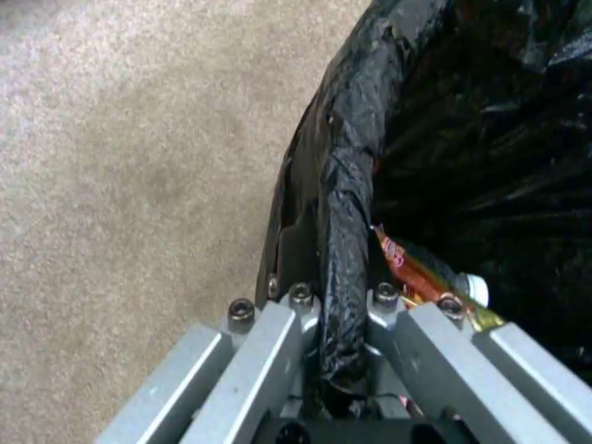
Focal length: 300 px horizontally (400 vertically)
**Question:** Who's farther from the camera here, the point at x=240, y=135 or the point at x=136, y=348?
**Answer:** the point at x=240, y=135

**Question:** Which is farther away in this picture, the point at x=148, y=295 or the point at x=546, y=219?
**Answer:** the point at x=148, y=295

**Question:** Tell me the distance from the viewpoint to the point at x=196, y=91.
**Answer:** 35.5 centimeters

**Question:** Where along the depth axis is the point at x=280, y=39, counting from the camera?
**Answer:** 40.0 centimeters

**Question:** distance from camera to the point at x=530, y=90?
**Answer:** 17.4 centimeters

